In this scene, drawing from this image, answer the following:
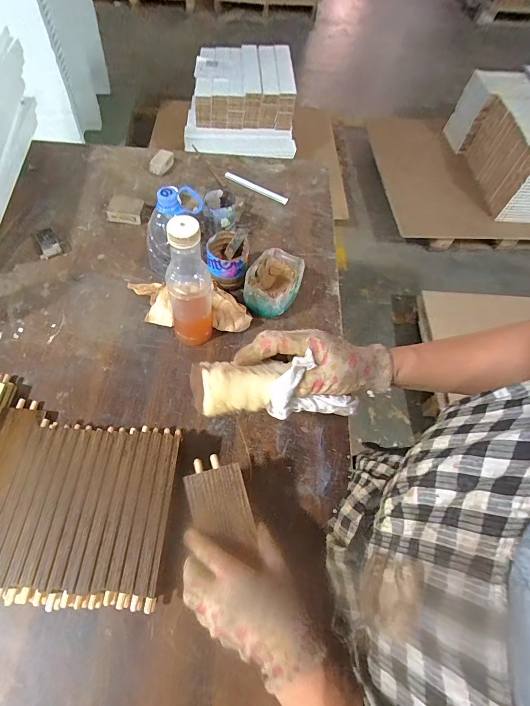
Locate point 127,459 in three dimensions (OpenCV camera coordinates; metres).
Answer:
(-0.171, 0.131, 0.390)

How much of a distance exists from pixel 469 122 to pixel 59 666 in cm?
234.6

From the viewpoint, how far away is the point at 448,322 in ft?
5.317

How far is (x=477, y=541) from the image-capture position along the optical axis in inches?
8.18

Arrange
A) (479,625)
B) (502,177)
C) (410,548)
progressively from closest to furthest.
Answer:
1. (479,625)
2. (410,548)
3. (502,177)

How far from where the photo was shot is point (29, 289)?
587mm

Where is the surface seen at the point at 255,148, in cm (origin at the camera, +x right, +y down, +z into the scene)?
(-7.6, -96.2, 177.5)

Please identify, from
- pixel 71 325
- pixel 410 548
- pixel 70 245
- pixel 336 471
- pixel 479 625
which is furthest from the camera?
pixel 70 245

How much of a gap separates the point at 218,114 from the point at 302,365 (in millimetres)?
1722

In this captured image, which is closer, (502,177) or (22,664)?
(22,664)

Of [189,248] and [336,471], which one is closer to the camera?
[189,248]

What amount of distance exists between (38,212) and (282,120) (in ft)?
4.622

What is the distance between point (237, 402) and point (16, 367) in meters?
0.411

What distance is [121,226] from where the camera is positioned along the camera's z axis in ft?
2.296

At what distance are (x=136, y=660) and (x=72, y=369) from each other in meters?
0.399

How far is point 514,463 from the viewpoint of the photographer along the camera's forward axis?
224 millimetres

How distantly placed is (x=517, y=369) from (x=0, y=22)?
6.594 feet

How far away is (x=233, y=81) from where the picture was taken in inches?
69.50

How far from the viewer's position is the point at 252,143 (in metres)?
1.754

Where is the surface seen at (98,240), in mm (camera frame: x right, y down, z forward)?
(-340, -222, 679)

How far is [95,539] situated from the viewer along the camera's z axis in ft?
1.102

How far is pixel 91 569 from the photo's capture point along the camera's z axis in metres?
0.320
